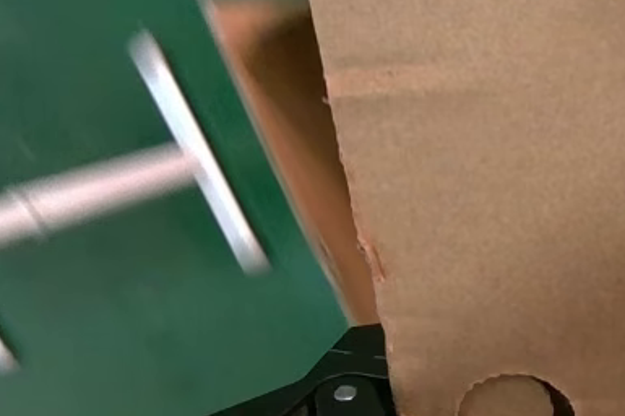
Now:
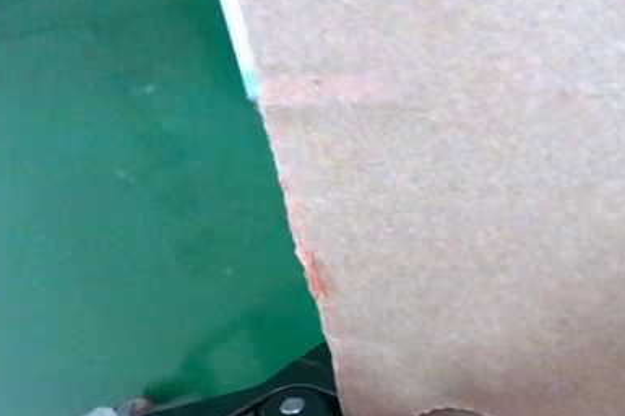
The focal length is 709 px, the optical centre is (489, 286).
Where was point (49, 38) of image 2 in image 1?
[67, 263]
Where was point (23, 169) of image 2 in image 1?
[60, 376]
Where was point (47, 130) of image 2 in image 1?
[76, 338]
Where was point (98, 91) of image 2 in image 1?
[113, 295]
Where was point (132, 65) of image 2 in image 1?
[137, 267]
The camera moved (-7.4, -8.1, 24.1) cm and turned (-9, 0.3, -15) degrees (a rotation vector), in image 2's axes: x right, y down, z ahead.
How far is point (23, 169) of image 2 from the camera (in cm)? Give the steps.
Match in image 1: (60, 376)
Lens distortion: small
Corrected for the turn = (60, 376) rotated by (9, -0.3, 15) degrees = (59, 150)
Shift in x = 59 - 23 = 36 px
Pixels from centre = 59 - 489 = -430 px
Depth = (focal length * move right - pixels from centre * move ahead) / shift = (709 * (-7.4) - (-430) * 24.1) / 36 = (-5246.6 - (-10363)) / 36 = 5116.4 / 36 = 142.1 cm
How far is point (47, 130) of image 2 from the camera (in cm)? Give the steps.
Match in image 1: (76, 338)
Lens distortion: small
Corrected for the turn = (76, 338) rotated by (9, -0.3, 15) degrees = (81, 116)
Shift in x = 81 - 47 = 34 px
Pixels from centre = 81 - 489 = -408 px
Depth = (focal length * move right - pixels from centre * move ahead) / shift = (709 * (-7.4) - (-408) * 24.1) / 34 = (-5246.6 - (-9832.8)) / 34 = 4586.2 / 34 = 134.9 cm
